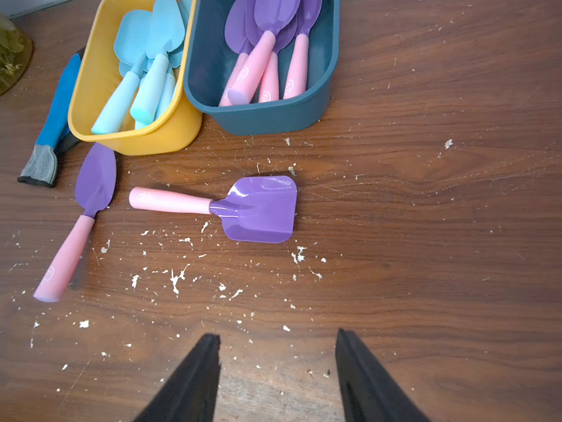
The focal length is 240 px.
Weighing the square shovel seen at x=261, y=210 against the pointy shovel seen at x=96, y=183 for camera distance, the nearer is the square shovel.
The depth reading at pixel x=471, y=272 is 220 mm.
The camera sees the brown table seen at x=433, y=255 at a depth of 230 mm.
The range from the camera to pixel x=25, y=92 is 460 mm.
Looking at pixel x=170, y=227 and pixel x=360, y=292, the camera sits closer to pixel x=360, y=292.
